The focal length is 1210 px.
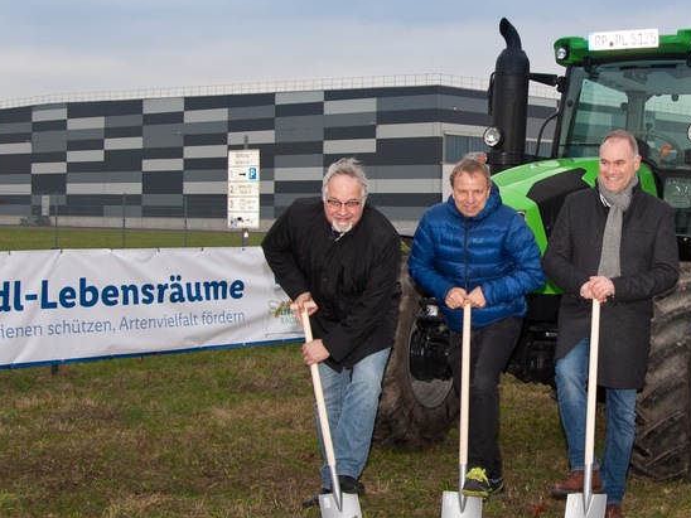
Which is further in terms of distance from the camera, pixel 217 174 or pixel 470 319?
pixel 217 174

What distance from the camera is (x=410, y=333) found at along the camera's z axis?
723cm

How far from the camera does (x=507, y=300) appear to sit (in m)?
5.89

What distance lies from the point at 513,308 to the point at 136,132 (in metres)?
69.7

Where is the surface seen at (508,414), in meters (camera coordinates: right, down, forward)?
(1.23, 1.17, 9.10)

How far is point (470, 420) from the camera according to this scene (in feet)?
19.9

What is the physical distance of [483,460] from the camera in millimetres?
6094

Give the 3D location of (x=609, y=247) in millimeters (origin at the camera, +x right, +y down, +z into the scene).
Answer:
(1245, -53, 5728)

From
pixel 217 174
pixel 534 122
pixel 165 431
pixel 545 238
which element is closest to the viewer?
pixel 545 238

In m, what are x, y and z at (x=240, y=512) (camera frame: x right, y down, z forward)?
(-0.52, 1.24, 5.93)

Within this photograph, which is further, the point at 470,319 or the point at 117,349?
the point at 117,349

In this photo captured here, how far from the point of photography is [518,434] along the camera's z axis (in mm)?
8330

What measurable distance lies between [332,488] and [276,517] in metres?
0.31

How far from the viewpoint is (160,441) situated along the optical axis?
25.7 ft

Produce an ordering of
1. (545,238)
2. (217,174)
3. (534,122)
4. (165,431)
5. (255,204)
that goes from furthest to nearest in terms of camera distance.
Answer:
1. (217,174)
2. (534,122)
3. (255,204)
4. (165,431)
5. (545,238)

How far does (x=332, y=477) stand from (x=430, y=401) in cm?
204

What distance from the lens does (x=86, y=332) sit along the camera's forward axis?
11.6 metres

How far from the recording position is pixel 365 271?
5910 millimetres

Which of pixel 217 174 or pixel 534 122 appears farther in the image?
pixel 217 174

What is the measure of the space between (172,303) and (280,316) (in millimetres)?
1623

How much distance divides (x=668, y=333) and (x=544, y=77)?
108 inches

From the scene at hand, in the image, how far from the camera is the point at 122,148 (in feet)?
244

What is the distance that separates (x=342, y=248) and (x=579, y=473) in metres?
1.61
